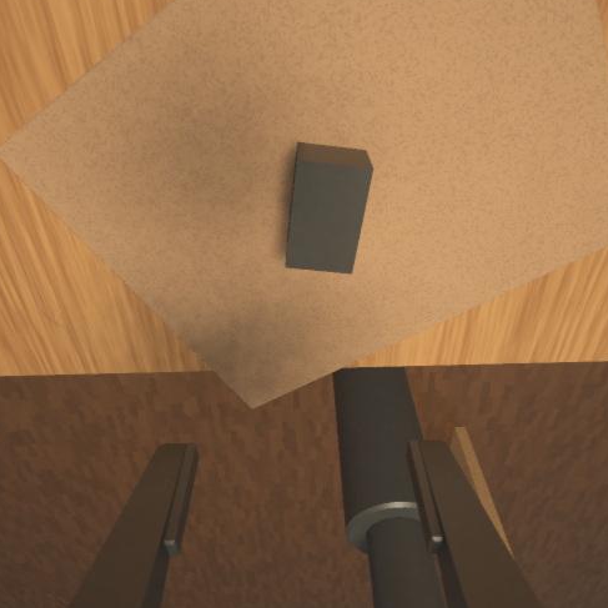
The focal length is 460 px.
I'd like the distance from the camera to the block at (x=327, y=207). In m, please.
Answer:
0.172 meters
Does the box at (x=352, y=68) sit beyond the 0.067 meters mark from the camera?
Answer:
Yes
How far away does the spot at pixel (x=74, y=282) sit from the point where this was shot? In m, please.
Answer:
0.281 meters
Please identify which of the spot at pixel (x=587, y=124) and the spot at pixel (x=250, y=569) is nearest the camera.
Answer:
The spot at pixel (x=587, y=124)
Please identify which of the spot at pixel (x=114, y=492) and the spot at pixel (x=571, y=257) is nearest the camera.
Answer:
The spot at pixel (x=571, y=257)
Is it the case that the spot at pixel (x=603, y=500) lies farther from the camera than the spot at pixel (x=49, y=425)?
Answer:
Yes
